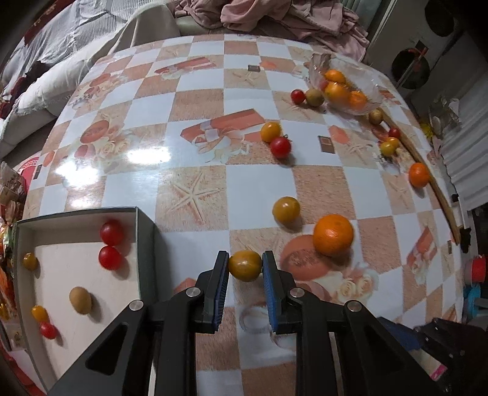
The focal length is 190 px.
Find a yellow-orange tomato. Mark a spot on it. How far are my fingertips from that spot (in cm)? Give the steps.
Where the fingertips would meet: at (245, 256), depth: about 13.1 cm
Yellow-orange tomato: at (245, 266), depth: about 11.0 cm
Ahead = object depth - fingertip depth = 11.0 - 13.1 = -2.1 cm
Right of the fingertips: about 0.0 cm
Down from the fingertips: about 0.0 cm
Total distance = sqrt(ahead^2 + right^2 + down^2) = sqrt((-2.1)^2 + 0.0^2 + 0.0^2) = 2.1 cm
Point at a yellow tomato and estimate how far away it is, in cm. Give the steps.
Location: (286, 209)
Opposite edges: (276, 219), (296, 199)
Size in the image = sqrt((296 - 276)^2 + (219 - 199)^2) = 28 px
True size: about 2.4 cm
Depth = focal length * true size / size in the image = 190 * 2.4 / 28 = 16.3 cm
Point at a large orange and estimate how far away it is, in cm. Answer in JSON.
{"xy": [333, 235], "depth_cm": 13.5}
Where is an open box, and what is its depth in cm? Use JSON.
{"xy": [146, 244], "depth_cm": 12.8}
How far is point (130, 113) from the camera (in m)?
0.192
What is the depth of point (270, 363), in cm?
12.2
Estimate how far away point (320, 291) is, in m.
0.147
